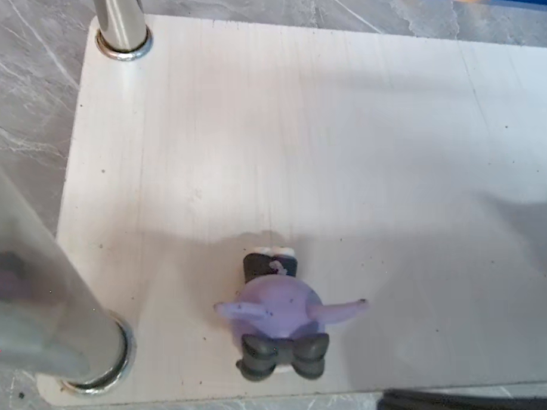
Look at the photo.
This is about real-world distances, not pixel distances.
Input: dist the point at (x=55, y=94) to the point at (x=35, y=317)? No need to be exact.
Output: My estimate is 10 in.
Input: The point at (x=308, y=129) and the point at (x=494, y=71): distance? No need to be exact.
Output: Around 5 in, point to point.
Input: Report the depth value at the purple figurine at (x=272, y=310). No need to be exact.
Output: Close to 5 in.
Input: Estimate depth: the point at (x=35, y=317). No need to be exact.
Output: I'd estimate 3 in.
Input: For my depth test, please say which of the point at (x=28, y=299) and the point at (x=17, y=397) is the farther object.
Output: The point at (x=17, y=397) is further.
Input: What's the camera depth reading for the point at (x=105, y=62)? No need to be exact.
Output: Maybe 8 in.
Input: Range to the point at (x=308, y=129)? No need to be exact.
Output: Maybe 9 in.
